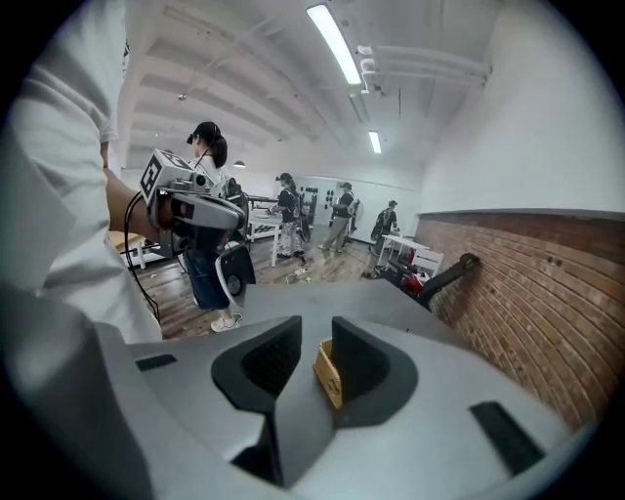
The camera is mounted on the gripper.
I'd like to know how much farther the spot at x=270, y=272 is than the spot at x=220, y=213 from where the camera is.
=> 2.10 m
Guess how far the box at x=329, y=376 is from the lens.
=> 0.25 m
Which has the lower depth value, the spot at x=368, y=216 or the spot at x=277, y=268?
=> The spot at x=277, y=268
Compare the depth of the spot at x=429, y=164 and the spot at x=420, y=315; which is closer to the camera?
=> The spot at x=420, y=315
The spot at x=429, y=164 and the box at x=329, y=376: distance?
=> 4.78 m
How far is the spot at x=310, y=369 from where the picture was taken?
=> 0.31 m
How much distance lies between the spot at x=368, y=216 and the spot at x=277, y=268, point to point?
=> 3.82 m
